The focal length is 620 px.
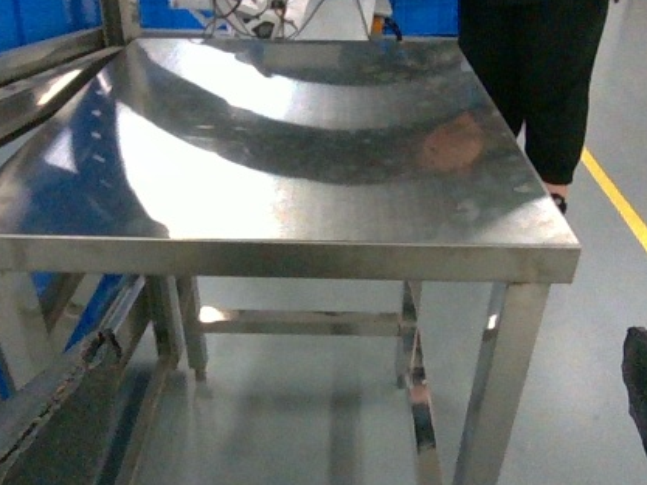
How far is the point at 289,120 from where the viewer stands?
0.75 metres

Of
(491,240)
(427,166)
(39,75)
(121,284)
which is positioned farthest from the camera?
(121,284)

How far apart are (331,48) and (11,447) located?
99.6 centimetres

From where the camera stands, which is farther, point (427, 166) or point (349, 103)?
point (349, 103)

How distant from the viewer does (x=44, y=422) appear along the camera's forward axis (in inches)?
2.98

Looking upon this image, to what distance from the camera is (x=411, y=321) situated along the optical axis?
1.32 metres

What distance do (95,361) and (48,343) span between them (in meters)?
0.61

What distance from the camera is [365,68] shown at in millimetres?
923

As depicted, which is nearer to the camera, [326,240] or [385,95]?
[326,240]

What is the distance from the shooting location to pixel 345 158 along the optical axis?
2.148 feet

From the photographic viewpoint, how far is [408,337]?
131.0 centimetres

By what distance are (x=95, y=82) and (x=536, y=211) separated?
62.2 cm

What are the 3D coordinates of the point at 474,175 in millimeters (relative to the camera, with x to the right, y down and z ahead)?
(148, -66, 615)

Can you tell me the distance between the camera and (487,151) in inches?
26.32

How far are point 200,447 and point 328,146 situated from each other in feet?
2.84

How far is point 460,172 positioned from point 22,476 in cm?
58.4

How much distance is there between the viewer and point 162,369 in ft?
4.59

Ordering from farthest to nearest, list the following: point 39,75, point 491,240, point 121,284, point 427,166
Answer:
point 121,284
point 39,75
point 427,166
point 491,240

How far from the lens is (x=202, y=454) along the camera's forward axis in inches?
50.77

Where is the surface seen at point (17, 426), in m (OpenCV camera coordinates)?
(-0.037, 0.022, 0.074)

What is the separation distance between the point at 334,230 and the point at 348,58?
1.711 feet

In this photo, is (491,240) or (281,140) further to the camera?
(281,140)

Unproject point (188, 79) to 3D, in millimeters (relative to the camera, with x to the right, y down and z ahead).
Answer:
(-193, -234, 875)
